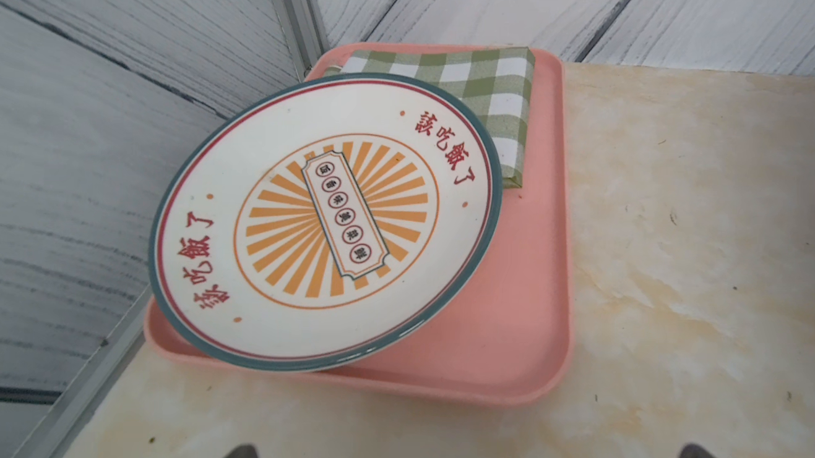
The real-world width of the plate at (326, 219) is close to 0.19m.
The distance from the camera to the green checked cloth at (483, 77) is 0.34m.
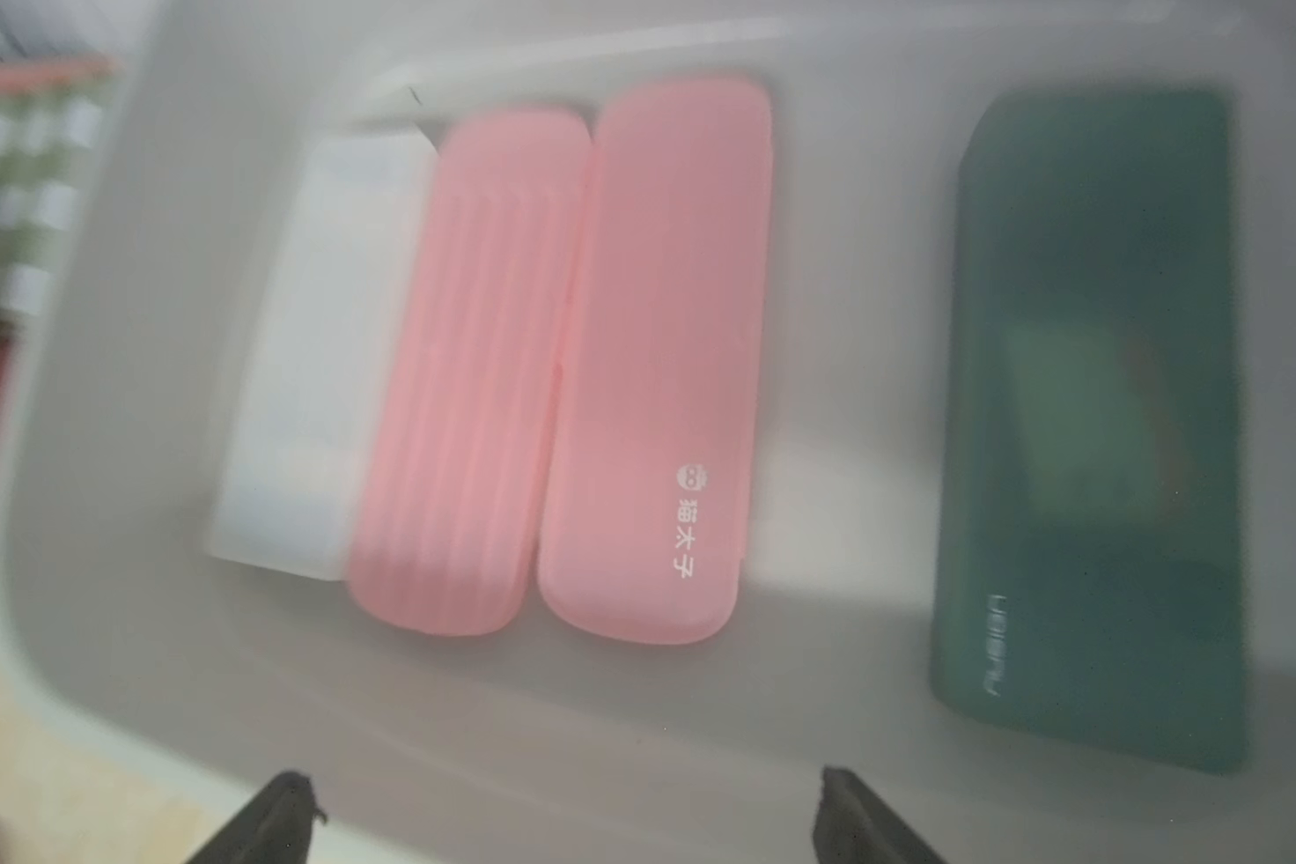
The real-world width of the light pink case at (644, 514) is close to 0.07m.
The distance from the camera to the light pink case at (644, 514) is 0.22m.
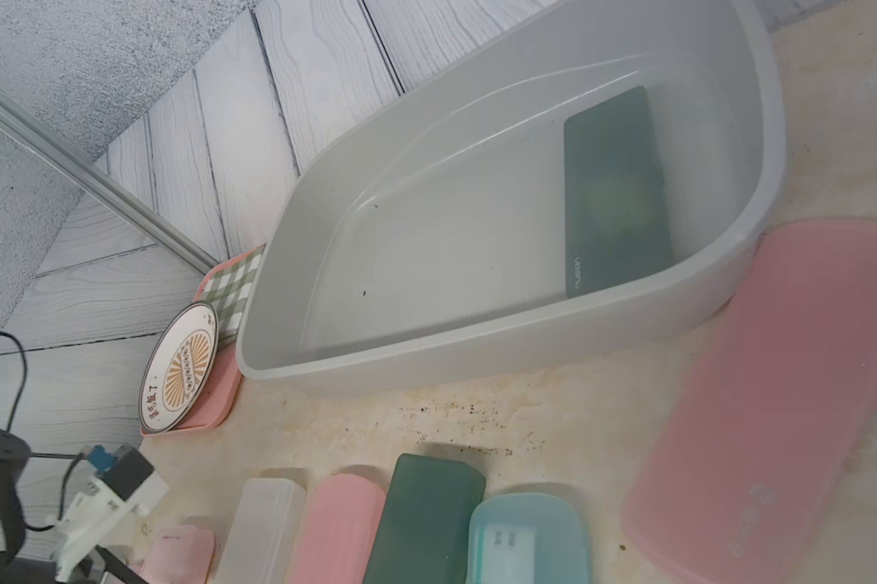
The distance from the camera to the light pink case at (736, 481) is 0.25m.
